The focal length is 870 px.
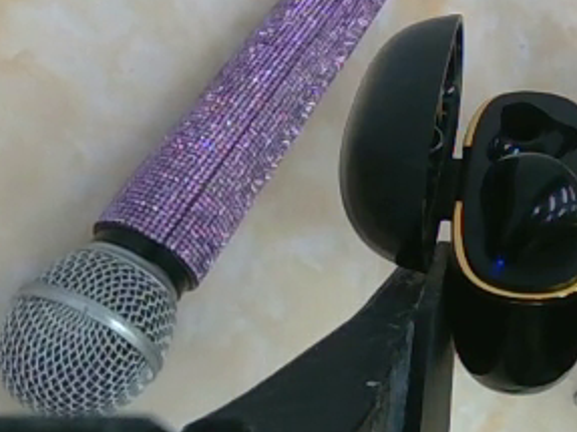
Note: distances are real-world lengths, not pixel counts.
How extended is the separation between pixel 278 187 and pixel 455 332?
0.255 m

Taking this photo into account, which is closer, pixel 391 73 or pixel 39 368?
pixel 391 73

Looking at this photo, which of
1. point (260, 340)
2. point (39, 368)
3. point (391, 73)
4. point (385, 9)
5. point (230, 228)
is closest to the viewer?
point (391, 73)

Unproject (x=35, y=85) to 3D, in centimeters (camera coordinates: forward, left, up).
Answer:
(35.8, 9.2, 5.0)

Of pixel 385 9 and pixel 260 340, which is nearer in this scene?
pixel 260 340

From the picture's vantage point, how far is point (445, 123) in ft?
0.408

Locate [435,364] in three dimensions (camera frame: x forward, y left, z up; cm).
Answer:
(10.9, -1.8, -1.9)

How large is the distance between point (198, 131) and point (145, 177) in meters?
0.026

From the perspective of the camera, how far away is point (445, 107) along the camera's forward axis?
0.126 m

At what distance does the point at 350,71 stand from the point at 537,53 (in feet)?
0.388

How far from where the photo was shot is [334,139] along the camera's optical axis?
397mm

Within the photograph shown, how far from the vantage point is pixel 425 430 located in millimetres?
101

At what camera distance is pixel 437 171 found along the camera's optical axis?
0.394 ft

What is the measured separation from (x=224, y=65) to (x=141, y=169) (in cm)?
5.8

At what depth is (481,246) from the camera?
0.119 meters

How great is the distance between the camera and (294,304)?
36.7cm

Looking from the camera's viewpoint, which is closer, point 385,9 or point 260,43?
point 260,43

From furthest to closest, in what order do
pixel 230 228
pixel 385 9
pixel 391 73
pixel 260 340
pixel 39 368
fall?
pixel 385 9
pixel 260 340
pixel 230 228
pixel 39 368
pixel 391 73

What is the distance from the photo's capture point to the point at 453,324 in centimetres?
12.8

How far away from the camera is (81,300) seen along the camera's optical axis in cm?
29.1

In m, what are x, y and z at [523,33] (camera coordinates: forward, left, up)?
(0.460, -0.127, 0.101)

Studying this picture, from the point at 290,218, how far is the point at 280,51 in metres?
0.070
